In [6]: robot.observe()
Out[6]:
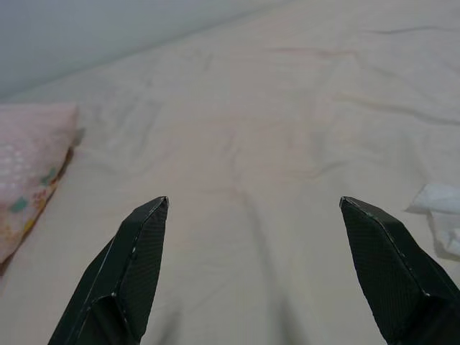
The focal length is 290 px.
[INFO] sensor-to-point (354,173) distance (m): 0.286
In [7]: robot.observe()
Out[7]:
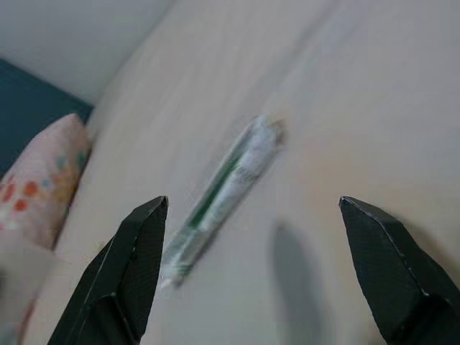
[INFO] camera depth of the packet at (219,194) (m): 0.199
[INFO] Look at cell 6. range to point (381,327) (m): 0.082
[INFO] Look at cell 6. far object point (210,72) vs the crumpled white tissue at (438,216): point (210,72)
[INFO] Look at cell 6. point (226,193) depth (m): 0.306
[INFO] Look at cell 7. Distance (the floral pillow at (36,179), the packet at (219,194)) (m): 0.718
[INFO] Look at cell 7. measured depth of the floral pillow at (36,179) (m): 0.730
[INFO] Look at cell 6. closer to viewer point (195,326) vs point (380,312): point (380,312)
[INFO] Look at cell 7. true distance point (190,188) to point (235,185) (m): 0.075
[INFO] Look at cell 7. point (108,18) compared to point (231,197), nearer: point (231,197)
